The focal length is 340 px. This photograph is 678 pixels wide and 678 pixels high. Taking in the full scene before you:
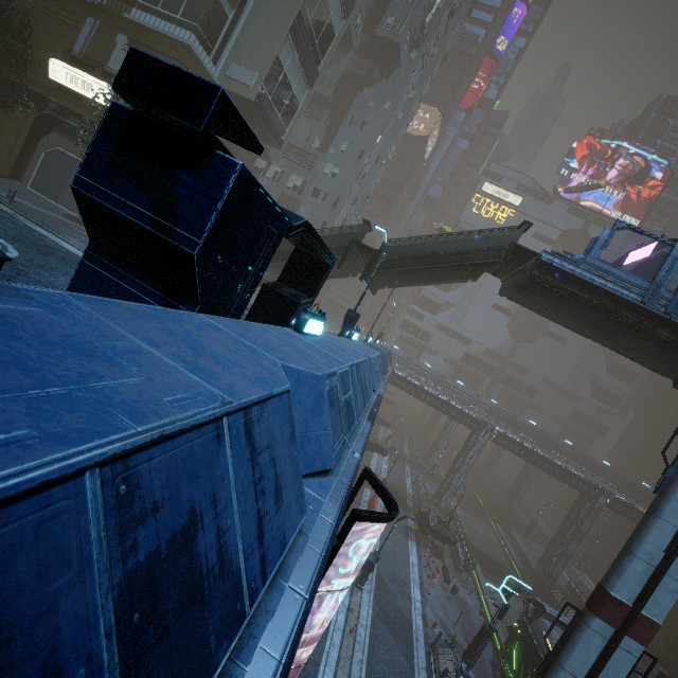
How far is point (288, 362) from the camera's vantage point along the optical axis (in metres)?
3.11

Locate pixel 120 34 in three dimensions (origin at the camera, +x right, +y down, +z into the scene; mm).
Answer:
(-13320, -18544, 20641)

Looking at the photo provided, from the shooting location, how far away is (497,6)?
6234cm

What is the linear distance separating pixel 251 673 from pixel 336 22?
119 feet

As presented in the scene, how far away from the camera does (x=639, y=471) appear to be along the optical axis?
69812 mm

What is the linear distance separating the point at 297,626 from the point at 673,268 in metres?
19.0

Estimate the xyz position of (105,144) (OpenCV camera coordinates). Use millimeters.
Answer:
(-2514, -2092, 3648)

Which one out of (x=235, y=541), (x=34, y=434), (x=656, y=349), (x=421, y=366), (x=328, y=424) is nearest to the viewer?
(x=34, y=434)

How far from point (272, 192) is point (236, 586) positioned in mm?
43596

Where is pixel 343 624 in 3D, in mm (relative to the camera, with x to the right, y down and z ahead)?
(261, 15607, 18531)

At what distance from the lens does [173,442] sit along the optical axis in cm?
117

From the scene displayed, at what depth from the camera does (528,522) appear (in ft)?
177

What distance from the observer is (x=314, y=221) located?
39250mm

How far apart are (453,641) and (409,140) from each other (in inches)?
2852

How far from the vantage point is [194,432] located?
50.8 inches

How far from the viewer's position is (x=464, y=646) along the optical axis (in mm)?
21562

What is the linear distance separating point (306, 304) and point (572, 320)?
1555 centimetres

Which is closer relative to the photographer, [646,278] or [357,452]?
[357,452]

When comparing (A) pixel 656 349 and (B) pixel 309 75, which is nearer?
(A) pixel 656 349

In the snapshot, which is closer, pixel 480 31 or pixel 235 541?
pixel 235 541

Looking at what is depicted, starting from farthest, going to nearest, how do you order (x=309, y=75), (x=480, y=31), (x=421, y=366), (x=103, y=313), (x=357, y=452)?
1. (x=480, y=31)
2. (x=421, y=366)
3. (x=309, y=75)
4. (x=357, y=452)
5. (x=103, y=313)

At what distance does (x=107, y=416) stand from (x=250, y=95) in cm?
2703

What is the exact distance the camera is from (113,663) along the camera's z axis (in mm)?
847
